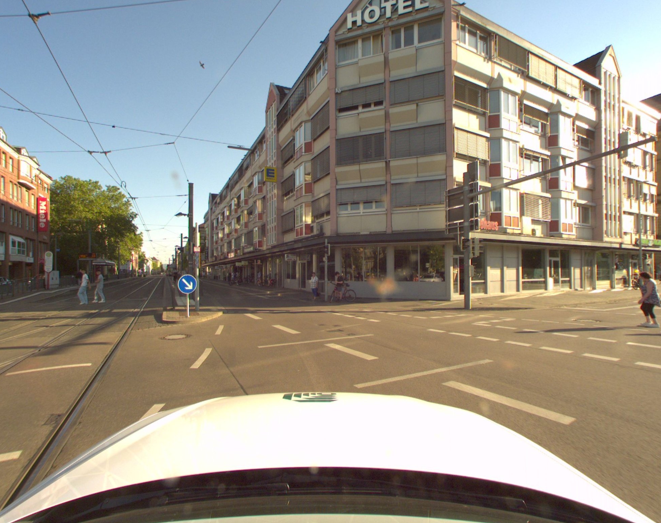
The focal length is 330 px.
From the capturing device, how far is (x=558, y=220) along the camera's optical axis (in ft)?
80.5

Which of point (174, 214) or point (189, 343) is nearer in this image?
point (189, 343)

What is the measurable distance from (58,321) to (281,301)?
10.00m

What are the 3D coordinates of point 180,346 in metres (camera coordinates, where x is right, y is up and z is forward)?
(-3.09, -1.72, 6.41)

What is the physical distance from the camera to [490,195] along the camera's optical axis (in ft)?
68.1

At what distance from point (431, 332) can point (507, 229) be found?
1516cm

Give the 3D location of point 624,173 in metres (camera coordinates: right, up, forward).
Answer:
(24.60, 7.31, 29.91)

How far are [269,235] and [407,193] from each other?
53.3ft

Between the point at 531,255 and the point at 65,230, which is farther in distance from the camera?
the point at 65,230

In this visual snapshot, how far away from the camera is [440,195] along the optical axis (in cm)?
1853

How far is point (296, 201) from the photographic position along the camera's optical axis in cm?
2552

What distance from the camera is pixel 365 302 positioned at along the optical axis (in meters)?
17.1

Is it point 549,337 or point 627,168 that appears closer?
point 549,337

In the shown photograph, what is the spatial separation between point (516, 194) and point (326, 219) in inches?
499

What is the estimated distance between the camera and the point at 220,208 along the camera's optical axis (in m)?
60.0

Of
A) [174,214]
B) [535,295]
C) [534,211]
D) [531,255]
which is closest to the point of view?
[174,214]

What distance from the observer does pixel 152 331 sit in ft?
26.0

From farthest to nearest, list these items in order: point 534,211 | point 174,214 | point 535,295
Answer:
point 534,211 → point 535,295 → point 174,214

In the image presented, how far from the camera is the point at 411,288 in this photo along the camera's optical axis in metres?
19.5

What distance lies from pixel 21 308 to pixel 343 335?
14902 millimetres

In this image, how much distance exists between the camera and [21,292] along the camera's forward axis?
19.5 meters

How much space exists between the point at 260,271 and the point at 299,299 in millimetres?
17733

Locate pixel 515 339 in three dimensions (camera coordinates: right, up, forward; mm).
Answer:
(4076, -1732, 7632)
